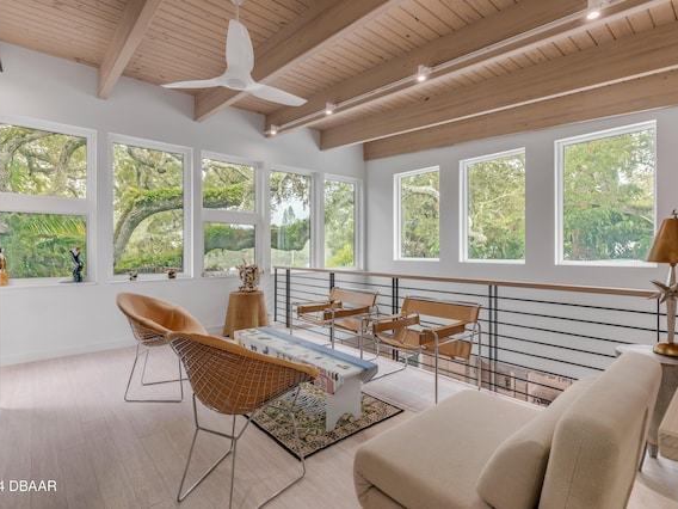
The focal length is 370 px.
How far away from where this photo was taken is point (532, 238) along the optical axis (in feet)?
15.2

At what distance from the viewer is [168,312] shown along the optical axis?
10.2 ft

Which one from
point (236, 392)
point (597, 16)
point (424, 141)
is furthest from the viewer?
point (424, 141)

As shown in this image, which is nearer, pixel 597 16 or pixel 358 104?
pixel 597 16

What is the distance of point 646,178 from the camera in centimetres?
392

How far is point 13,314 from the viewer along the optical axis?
3580 millimetres

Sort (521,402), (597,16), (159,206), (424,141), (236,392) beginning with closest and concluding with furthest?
(236,392), (597,16), (521,402), (159,206), (424,141)

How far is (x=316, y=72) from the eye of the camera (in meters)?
4.11

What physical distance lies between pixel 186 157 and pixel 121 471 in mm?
3741

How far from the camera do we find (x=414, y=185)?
6070 mm

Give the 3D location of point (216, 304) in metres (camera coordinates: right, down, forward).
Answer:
(-1.60, 0.65, 4.92)

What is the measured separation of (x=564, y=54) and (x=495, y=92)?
0.68 meters

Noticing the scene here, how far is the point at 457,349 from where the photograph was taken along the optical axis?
121 inches

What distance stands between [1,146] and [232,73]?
113 inches

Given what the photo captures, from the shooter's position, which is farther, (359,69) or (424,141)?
(424,141)

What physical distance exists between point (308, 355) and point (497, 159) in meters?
3.95

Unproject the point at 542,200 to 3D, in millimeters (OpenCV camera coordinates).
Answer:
(2488, -663, 4546)

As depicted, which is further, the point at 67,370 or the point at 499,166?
the point at 499,166

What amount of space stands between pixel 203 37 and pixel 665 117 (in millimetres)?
4525

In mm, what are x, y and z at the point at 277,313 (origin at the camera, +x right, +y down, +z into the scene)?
(-917, 885, 5622)

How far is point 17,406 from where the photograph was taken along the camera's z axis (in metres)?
2.67

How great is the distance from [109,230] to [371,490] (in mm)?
3971

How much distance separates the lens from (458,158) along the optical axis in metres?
5.36
